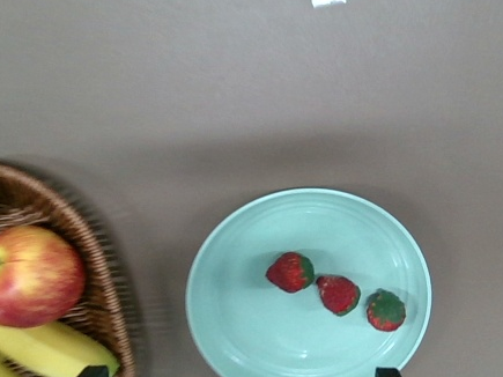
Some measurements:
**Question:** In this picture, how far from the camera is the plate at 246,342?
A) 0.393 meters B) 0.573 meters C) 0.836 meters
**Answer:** A

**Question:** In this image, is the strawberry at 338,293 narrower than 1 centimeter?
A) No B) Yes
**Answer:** A

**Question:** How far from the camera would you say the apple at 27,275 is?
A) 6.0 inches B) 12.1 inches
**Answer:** B

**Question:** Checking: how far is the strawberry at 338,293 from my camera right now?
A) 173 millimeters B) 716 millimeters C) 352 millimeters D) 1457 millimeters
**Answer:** C

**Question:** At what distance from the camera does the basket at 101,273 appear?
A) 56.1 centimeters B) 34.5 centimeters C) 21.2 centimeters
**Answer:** B

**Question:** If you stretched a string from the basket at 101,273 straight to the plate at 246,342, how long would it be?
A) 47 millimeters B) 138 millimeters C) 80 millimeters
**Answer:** B

